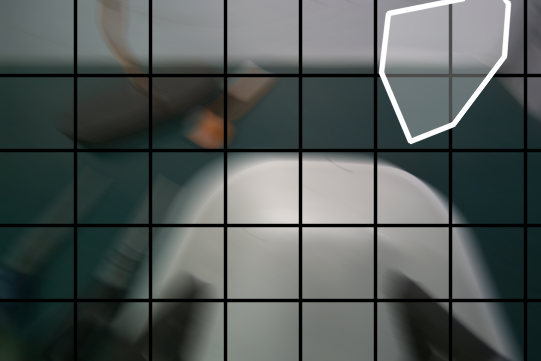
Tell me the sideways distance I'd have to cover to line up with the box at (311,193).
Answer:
right: 16 mm
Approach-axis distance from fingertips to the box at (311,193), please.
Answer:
approx. 78 mm
